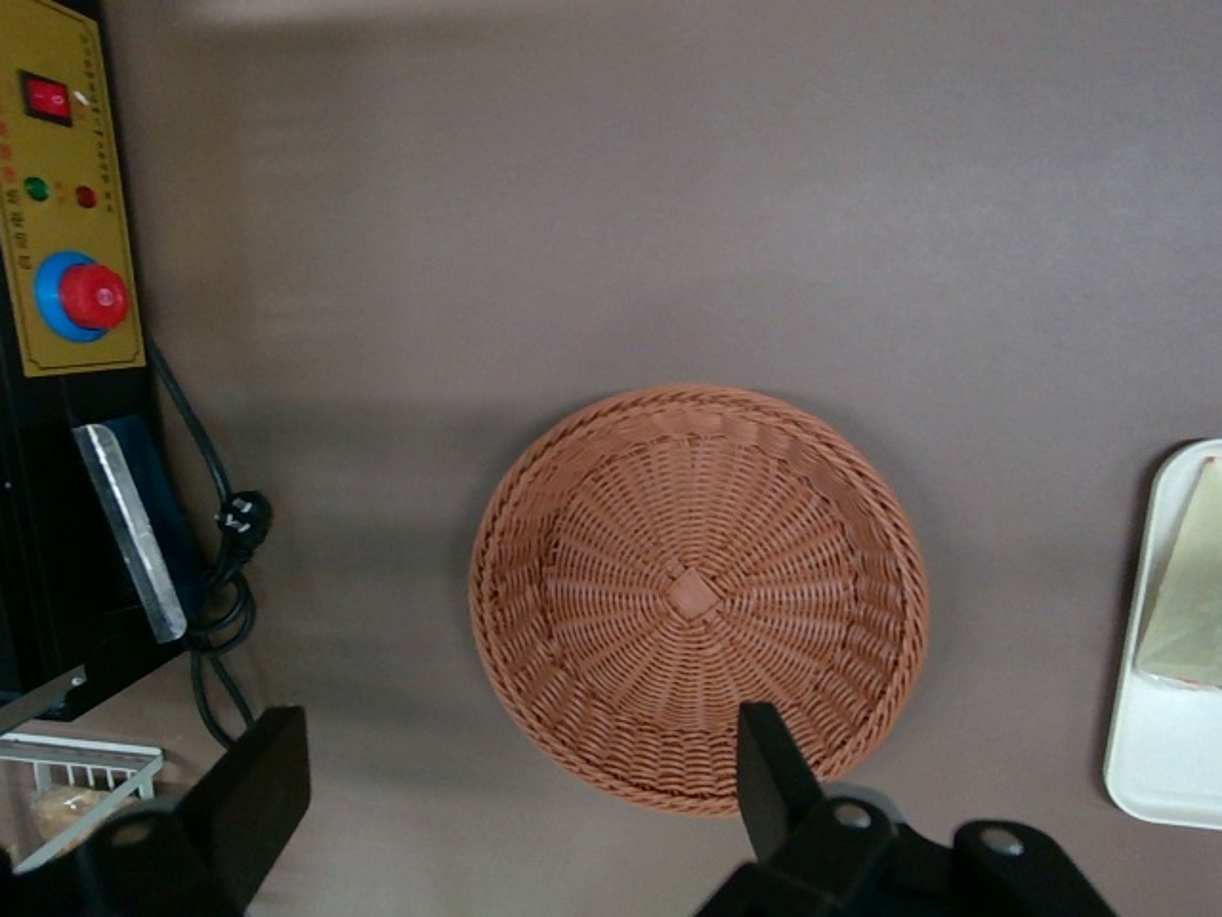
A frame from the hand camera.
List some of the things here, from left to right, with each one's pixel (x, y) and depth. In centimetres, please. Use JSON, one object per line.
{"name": "black yellow control box", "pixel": [73, 354], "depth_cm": 48.1}
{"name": "white wire basket", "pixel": [123, 772], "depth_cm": 64.1}
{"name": "brown wicker basket", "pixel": [659, 562], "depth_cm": 51.8}
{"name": "white plastic tray", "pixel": [1163, 761], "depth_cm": 49.9}

